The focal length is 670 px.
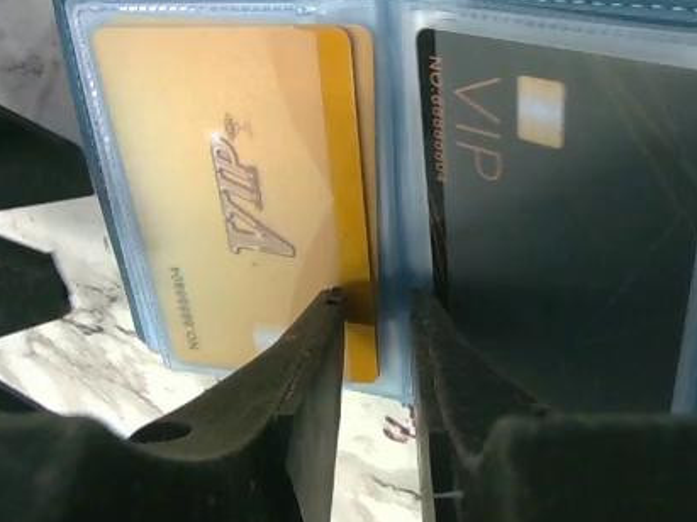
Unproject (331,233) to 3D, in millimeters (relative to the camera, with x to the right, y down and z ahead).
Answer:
(-3, -6, 144)

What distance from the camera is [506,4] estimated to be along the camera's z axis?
106 millimetres

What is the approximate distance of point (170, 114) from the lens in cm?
14.1

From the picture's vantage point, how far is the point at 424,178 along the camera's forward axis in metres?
0.130

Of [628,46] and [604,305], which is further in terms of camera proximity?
[604,305]

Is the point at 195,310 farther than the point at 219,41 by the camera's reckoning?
Yes

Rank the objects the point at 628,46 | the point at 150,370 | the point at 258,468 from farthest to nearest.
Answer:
the point at 150,370 > the point at 628,46 > the point at 258,468

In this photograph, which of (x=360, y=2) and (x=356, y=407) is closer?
(x=360, y=2)

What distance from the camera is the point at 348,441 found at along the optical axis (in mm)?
197

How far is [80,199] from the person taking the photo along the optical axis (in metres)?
0.224

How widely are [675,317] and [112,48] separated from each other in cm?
12.0

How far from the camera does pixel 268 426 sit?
0.257 ft

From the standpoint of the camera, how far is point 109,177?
0.158m

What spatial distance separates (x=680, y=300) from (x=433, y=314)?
43mm

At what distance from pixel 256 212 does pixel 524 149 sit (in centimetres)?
6.3

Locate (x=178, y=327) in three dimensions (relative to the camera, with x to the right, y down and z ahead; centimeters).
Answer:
(-4.3, 1.7, 17.5)

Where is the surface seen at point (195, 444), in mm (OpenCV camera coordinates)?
(-16, 19, 71)

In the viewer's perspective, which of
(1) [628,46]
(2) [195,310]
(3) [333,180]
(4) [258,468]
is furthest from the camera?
(2) [195,310]

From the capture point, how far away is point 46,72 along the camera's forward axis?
20.2 centimetres

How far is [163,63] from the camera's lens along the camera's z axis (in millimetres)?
135

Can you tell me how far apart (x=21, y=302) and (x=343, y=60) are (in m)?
0.084

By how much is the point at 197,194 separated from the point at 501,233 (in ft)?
0.225

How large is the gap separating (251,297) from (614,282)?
0.278 feet
